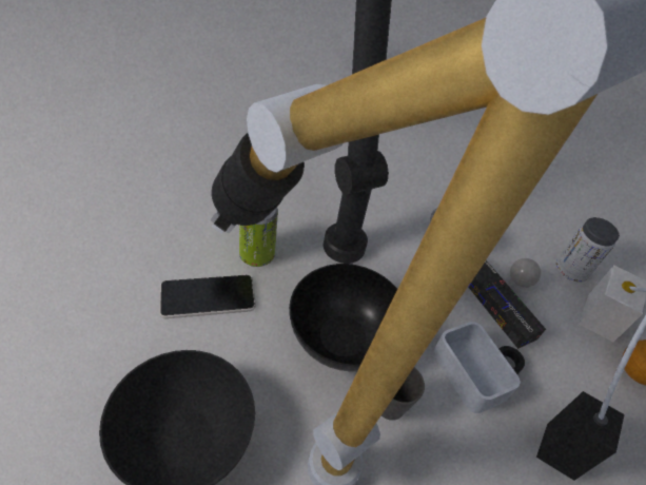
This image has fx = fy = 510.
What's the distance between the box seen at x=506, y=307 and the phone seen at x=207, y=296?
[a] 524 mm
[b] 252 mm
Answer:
[a]
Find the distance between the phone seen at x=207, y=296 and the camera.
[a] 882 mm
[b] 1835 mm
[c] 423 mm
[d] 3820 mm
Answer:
[a]
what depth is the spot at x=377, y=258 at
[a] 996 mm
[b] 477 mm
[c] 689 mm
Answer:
[a]
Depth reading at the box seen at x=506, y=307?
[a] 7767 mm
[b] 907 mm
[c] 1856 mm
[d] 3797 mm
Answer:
[b]
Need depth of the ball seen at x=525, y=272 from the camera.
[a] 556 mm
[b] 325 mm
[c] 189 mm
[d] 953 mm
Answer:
[d]
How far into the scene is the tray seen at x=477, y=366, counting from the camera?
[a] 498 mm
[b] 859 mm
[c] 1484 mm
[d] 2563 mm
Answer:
[b]
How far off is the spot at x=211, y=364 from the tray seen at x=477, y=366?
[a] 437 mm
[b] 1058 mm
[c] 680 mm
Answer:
[a]
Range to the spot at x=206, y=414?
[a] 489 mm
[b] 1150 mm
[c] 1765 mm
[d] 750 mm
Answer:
[d]
